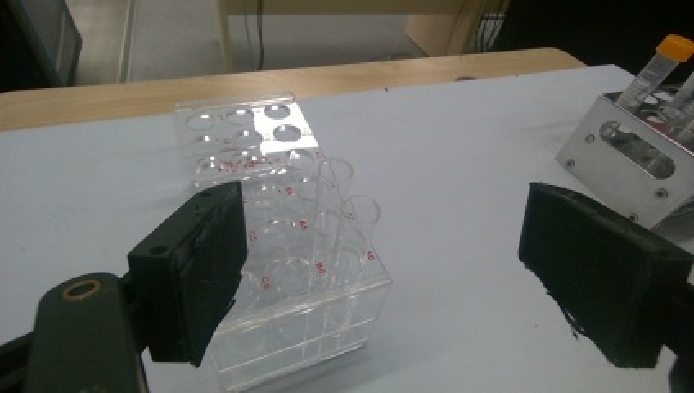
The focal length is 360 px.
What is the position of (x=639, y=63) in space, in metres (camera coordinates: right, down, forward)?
(0.810, -0.370, 0.977)

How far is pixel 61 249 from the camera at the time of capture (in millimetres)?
223

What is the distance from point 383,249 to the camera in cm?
25.3

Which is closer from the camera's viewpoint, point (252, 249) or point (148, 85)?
point (252, 249)

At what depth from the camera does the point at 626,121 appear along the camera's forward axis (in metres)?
0.287

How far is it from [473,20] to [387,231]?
1702mm

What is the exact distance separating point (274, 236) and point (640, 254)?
0.437 ft

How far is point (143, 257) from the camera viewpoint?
0.063 metres

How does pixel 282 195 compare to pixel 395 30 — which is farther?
pixel 395 30

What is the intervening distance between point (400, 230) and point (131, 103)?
1.000ft

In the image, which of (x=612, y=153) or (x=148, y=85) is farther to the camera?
(x=148, y=85)

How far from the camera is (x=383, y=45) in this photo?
2.105 meters

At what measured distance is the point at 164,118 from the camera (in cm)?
32.5

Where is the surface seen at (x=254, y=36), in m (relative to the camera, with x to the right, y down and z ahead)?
(-0.485, -0.841, 1.863)

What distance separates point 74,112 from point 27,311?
0.750 ft

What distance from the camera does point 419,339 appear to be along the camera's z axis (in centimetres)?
21.1

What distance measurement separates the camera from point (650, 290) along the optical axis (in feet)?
0.212
